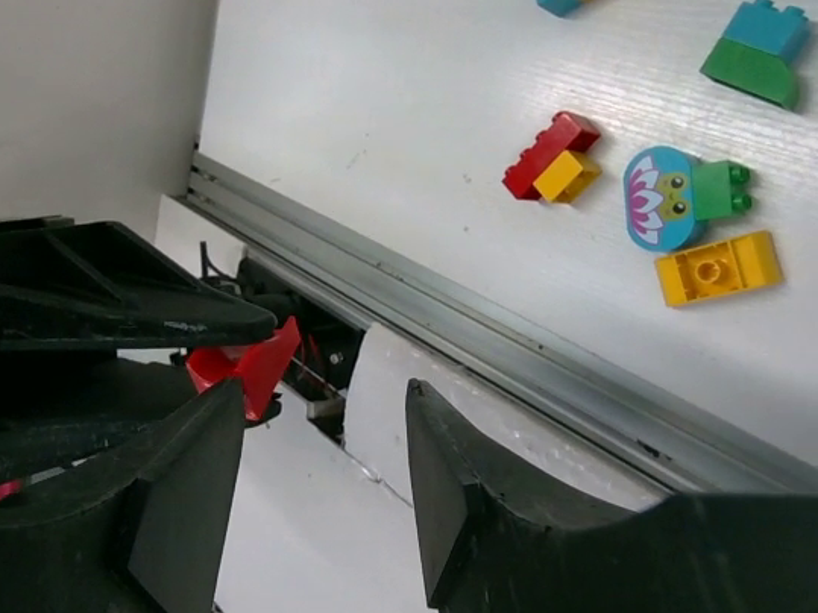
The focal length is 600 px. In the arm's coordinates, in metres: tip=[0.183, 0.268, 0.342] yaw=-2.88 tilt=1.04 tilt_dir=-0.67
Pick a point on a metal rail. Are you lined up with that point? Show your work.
Metal rail: pixel (528, 360)
Going straight down, the gripper lands at: (707, 311)
Offset right in the picture ≈ -0.124 m
Offset up in the picture ≈ -0.047 m
Picture right, in the arm's axes = (cos(yaw), sin(yaw)) = (cos(-2.88), sin(-2.88)) = (-0.966, -0.259)
Picture up, in the arm's axes = (-sin(yaw), cos(yaw)) = (0.259, -0.966)
Move = offset right × picture right + offset up × picture up = -0.124 × (-0.966, -0.259) + (-0.047) × (0.259, -0.966) = (0.108, 0.078) m
Target = tip + move = (0.183, 0.268) + (0.108, 0.078) = (0.291, 0.346) m
Distance to move = √(0.108² + 0.078²) = 0.133 m
Lined up (within 0.02 m)? 0.133 ≥ 0.02, so no
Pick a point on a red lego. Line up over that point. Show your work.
Red lego: pixel (245, 367)
Going straight down, the gripper lands at: (707, 311)
Offset right in the picture ≈ -0.017 m
Offset up in the picture ≈ 0.006 m (measured in the arm's xy plane; from this camera angle, the point appears below the landing spot)
Picture right, in the arm's axes = (cos(yaw), sin(yaw)) = (cos(-2.88), sin(-2.88)) = (-0.966, -0.259)
Picture up, in the arm's axes = (-sin(yaw), cos(yaw)) = (0.259, -0.966)
Move = offset right × picture right + offset up × picture up = -0.017 × (-0.966, -0.259) + 0.006 × (0.259, -0.966) = (0.018, -0.001) m
Target = tip + move = (0.183, 0.268) + (0.018, -0.001) = (0.201, 0.267) m
Distance to move = √(0.018² + (-0.001)²) = 0.018 m
Lined up before the move (within 0.02 m)? 0.018 < 0.02, so yes
